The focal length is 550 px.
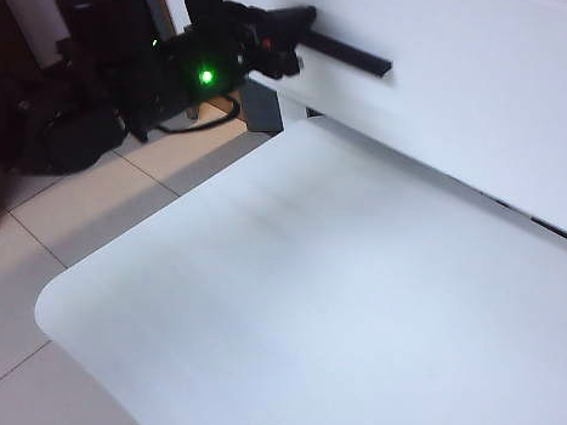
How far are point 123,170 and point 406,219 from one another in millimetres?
1569

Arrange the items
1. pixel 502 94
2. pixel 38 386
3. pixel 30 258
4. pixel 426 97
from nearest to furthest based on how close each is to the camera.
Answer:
pixel 502 94, pixel 426 97, pixel 38 386, pixel 30 258

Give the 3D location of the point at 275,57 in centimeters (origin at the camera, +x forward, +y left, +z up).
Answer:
(47.3, 0.7, 13.1)

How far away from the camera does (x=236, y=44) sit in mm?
471

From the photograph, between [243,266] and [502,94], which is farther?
[243,266]

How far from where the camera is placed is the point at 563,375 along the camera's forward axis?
48.3 cm

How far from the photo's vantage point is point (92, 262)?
664 millimetres

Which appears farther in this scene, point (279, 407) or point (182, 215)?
point (182, 215)

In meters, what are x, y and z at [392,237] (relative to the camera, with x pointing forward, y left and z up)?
(0.624, -0.125, -0.028)

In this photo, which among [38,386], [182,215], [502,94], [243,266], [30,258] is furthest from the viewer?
[30,258]

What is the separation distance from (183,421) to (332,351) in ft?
0.496

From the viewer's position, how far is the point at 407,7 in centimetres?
44.7

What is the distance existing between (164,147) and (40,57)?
0.702 metres

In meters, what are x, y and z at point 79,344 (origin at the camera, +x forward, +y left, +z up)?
(0.585, 0.211, -0.137)

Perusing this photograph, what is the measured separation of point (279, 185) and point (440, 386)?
327 mm

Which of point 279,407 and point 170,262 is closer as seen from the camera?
point 279,407

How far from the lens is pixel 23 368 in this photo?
1510 mm

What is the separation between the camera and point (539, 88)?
0.400 m

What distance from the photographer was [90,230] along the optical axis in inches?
72.22

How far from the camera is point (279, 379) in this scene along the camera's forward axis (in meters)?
0.521

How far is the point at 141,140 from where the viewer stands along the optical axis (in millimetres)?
463

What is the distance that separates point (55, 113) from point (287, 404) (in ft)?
1.026

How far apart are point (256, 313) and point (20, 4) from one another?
81.00 inches
